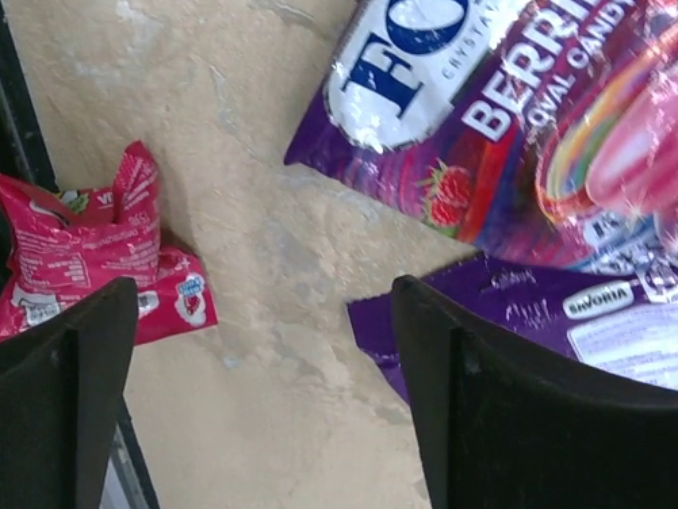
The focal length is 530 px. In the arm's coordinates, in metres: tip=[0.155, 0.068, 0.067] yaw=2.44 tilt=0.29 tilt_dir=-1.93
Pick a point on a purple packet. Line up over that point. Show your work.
Purple packet: pixel (627, 324)
Spot straight below the gripper: (281, 175)
Gap right in the image ≈ 0.129 m
Gap up in the image ≈ -0.041 m
Image right, in the arm's axes = (cos(yaw), sin(yaw)) = (cos(2.44), sin(2.44)) = (-0.764, 0.645)
Image up, in the arm's axes = (-sin(yaw), cos(yaw)) = (-0.645, -0.764)
Move = gap right × image right + gap up × image up = 0.129 × (-0.764, 0.645) + (-0.041) × (-0.645, -0.764) = (-0.072, 0.115) m
Goal = tip + move = (0.155, 0.068) + (-0.072, 0.115) = (0.083, 0.183) m
Length of the move = √((-0.072)² + 0.115²) = 0.136 m
Lined up before moving (within 0.02 m)? 0.136 ≥ 0.02, so no
